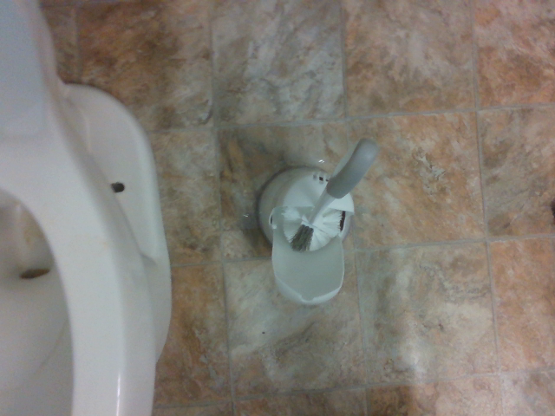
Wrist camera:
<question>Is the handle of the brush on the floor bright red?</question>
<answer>No, the brush's handle is grey and white.</answer>
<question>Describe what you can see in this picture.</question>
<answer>A brush rests in an open white holder on a tiled floor, with part of a white toilet at the left.</answer>
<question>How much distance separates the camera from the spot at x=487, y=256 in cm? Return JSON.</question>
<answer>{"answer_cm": 79.9}</answer>
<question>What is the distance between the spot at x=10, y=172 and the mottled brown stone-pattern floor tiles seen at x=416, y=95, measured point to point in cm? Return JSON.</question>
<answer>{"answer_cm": 58.7}</answer>
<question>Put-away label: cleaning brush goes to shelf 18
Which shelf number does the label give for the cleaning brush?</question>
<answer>The label gives shelf 18 for the cleaning brush.</answer>
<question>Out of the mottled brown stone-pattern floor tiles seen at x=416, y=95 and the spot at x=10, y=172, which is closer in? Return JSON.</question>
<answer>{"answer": "spot at x=10, y=172"}</answer>
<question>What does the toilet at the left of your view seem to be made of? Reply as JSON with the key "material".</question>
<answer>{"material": "ceramic"}</answer>
